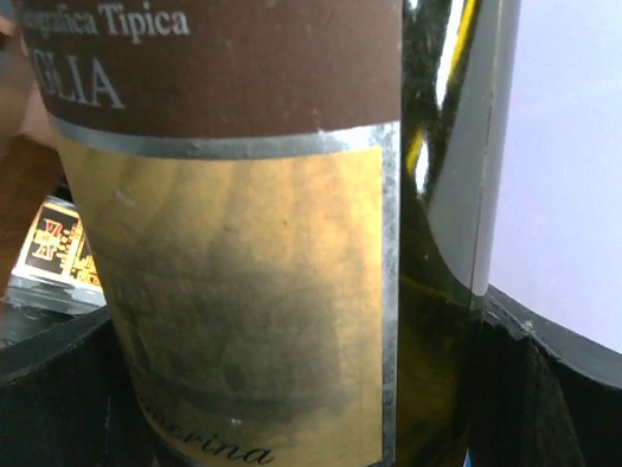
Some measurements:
So how much further back is the point at 467,202 than the point at 242,82, then, in centimetres? Number only.
2.4
From the camera, how far is the point at 143,187, in centimetres? Number only.
6.7
When you look at this picture and think about how far things are from the camera, which would you say is nearer, the point at 104,464 or the point at 87,174?
point at 87,174
